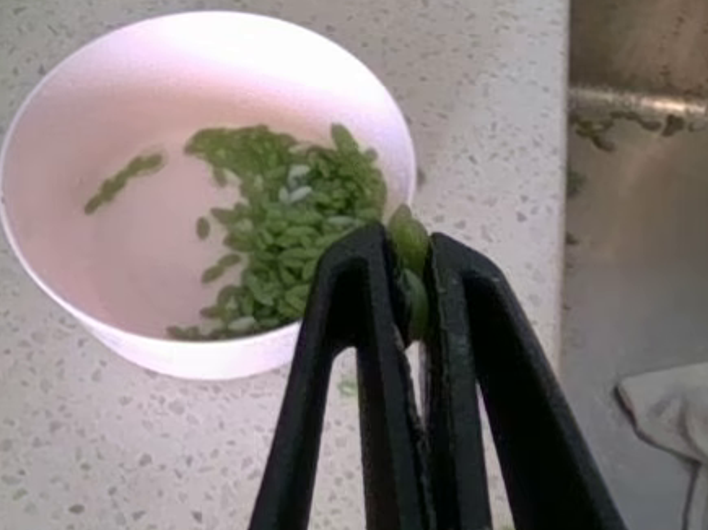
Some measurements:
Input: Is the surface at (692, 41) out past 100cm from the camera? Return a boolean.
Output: False
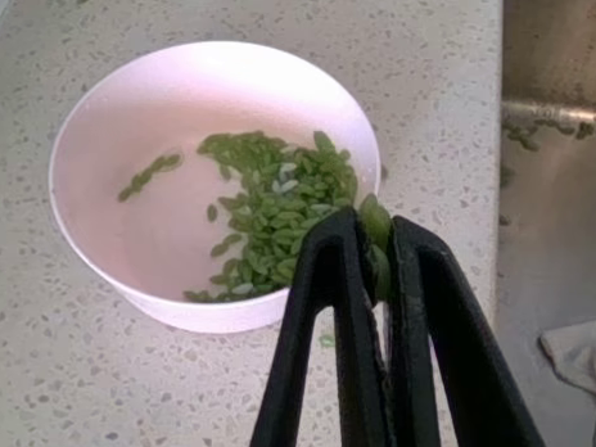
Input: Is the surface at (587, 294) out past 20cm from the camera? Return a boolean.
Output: True
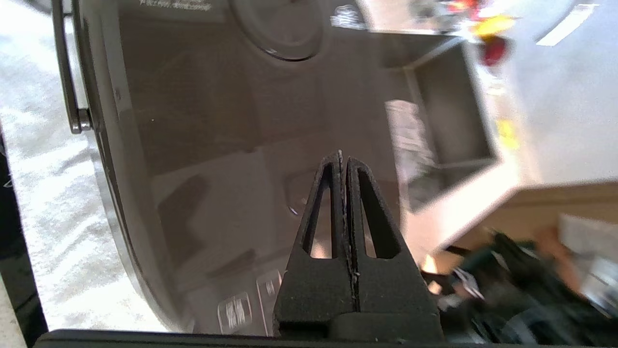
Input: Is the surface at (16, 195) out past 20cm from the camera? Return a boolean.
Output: True
